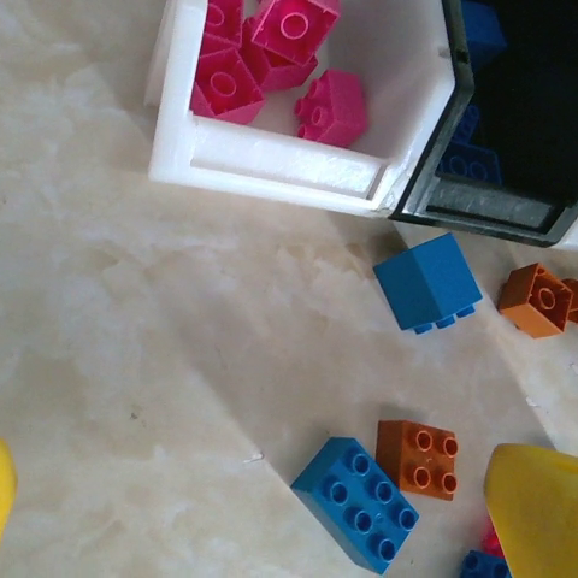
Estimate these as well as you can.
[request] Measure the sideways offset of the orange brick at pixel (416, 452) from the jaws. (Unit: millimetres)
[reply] 77 mm right
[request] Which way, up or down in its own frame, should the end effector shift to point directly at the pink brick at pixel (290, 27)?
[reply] Up
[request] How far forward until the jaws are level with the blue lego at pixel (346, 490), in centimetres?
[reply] 7.2 cm
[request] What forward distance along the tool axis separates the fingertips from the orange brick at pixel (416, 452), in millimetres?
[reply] 95 mm
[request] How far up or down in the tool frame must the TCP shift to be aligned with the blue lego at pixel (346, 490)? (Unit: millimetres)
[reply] 88 mm down
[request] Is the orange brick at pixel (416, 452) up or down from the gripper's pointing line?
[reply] Down
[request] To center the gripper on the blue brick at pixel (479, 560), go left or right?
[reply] Right
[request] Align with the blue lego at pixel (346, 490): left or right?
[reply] Right
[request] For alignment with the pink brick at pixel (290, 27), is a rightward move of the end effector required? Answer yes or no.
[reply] Yes
